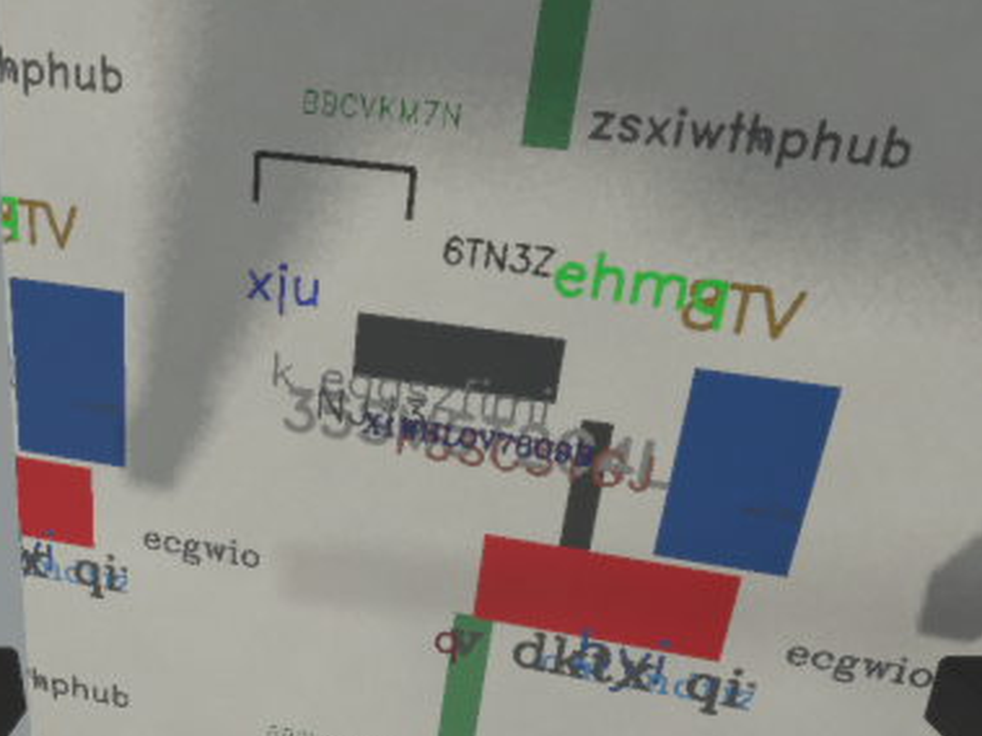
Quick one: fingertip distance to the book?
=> 34 millimeters
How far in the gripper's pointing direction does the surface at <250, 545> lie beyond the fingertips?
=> 25 millimeters
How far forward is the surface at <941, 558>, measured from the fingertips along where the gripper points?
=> 9 millimeters
